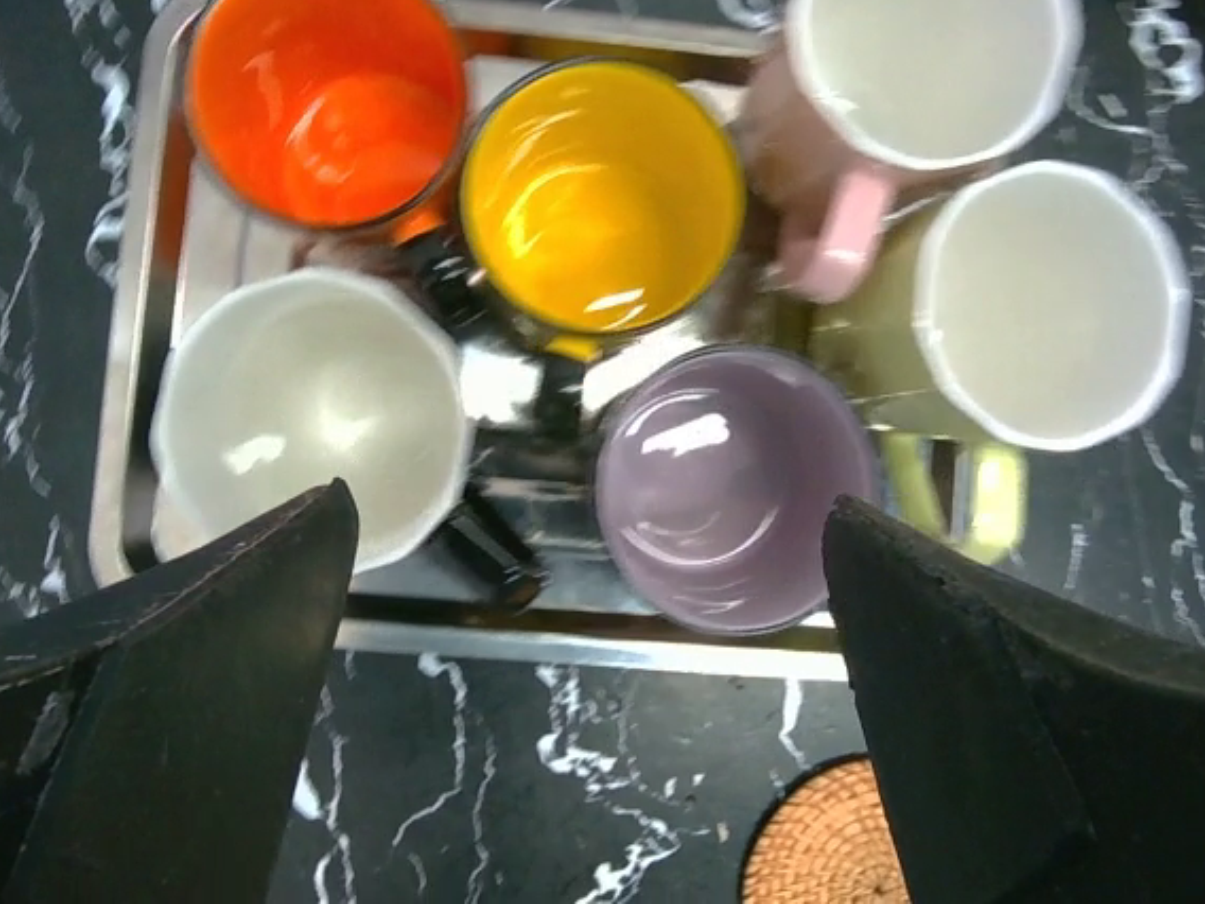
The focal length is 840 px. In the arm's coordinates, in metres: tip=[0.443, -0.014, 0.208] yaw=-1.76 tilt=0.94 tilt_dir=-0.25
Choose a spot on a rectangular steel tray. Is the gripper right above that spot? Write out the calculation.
Rectangular steel tray: at (191, 240)
Going straight down, the gripper lands at: (553, 476)
Error right in the picture: about -0.144 m
Error up in the picture: about 0.093 m
Picture right, in the arm's axes = (cos(yaw), sin(yaw)) = (cos(-1.76), sin(-1.76)) = (-0.188, -0.982)
Picture up, in the arm's axes = (-sin(yaw), cos(yaw)) = (0.982, -0.188)
Move = error right * picture right + error up * picture up = -0.144 * (-0.188, -0.982) + 0.093 * (0.982, -0.188) = (0.118, 0.124) m
Target = tip + move = (0.443, -0.014) + (0.118, 0.124) = (0.561, 0.110) m
Distance to move = sqrt(0.118^2 + 0.124^2) = 0.171 m
Lined up (within 0.02 m)? 0.171 >= 0.02, so no
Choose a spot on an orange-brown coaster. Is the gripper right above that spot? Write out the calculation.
Orange-brown coaster: at (824, 849)
Going straight down, the gripper lands at: (553, 476)
Error right in the picture: about 0.109 m
Error up in the picture: about -0.149 m
Picture right, in the arm's axes = (cos(yaw), sin(yaw)) = (cos(-1.76), sin(-1.76)) = (-0.188, -0.982)
Picture up, in the arm's axes = (-sin(yaw), cos(yaw)) = (0.982, -0.188)
Move = error right * picture right + error up * picture up = 0.109 * (-0.188, -0.982) + (-0.149) * (0.982, -0.188) = (-0.167, -0.079) m
Target = tip + move = (0.443, -0.014) + (-0.167, -0.079) = (0.276, -0.093) m
Distance to move = sqrt((-0.167)^2 + (-0.079)^2) = 0.185 m
Lined up (within 0.02 m)? 0.185 >= 0.02, so no
